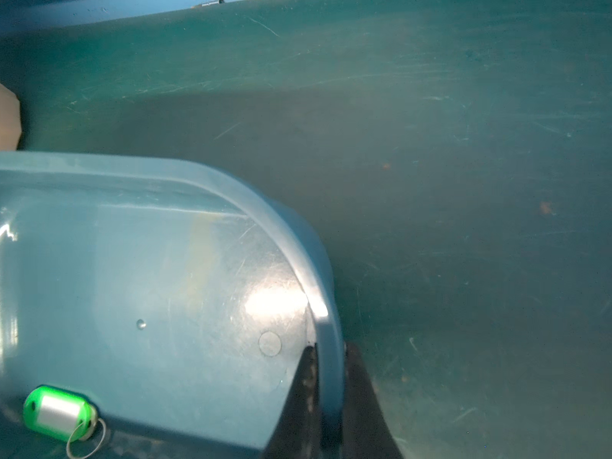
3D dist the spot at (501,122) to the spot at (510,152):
2 centimetres
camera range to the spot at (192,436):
15 centimetres
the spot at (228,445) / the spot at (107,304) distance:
10 centimetres
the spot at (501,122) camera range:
16 centimetres
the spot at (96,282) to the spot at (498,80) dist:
29 centimetres
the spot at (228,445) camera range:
15 centimetres
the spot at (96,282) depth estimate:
16 centimetres
